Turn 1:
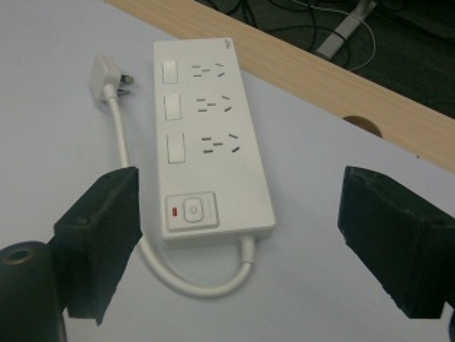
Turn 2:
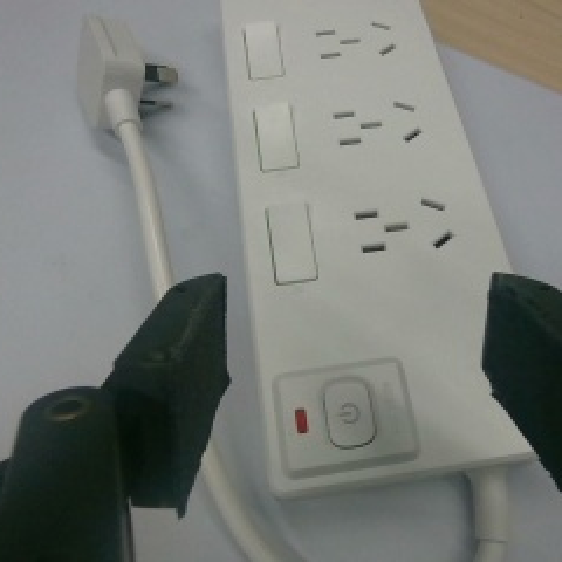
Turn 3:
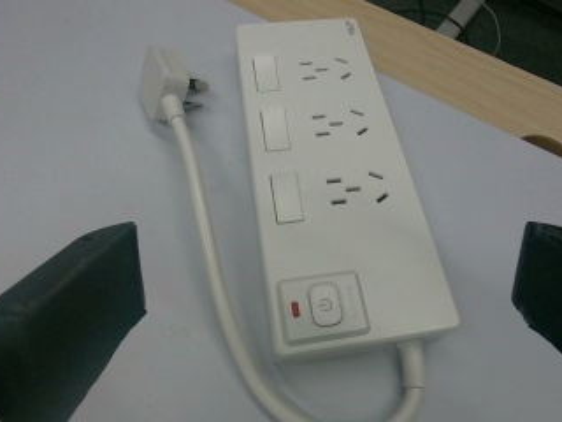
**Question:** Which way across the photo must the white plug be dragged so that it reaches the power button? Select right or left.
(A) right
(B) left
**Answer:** (A)

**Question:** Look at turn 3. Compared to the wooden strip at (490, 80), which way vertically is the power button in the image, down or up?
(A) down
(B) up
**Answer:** (A)

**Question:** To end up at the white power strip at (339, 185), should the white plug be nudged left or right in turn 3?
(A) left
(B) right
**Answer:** (B)

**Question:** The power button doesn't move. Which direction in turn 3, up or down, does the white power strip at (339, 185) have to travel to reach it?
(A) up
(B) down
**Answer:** (B)

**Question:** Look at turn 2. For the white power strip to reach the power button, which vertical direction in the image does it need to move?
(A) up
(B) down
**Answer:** (B)

